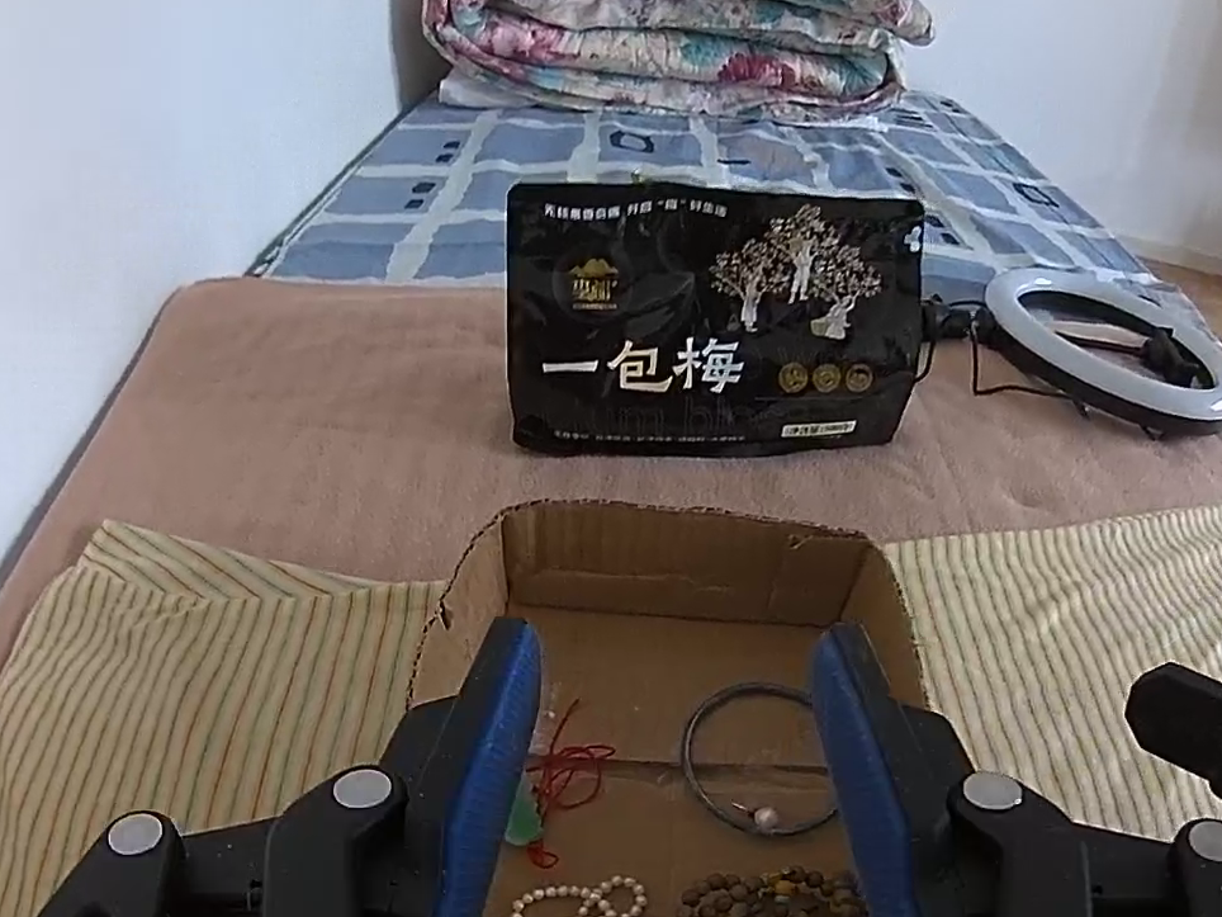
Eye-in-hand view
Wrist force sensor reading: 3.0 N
Question: Please tell me the depth of the green pendant near (548, 784) as seen from the camera.
Answer: 0.279 meters

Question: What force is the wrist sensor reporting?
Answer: The wrist sensor is reporting 3.0 N.

Question: Based on this photo, what's the distance between the open cardboard box near (465, 589) and the folded floral quilt near (675, 12)?
Answer: 0.977 meters

Question: Judging by the image, how wide do you think the black snack bag near (713, 320) is?
Answer: 0.150 meters

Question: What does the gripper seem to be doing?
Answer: Picking up or sorting jewelry

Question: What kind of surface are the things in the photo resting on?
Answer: They are resting on a bed covered with blankets and sheets.

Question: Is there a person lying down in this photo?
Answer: No, nobody is there.

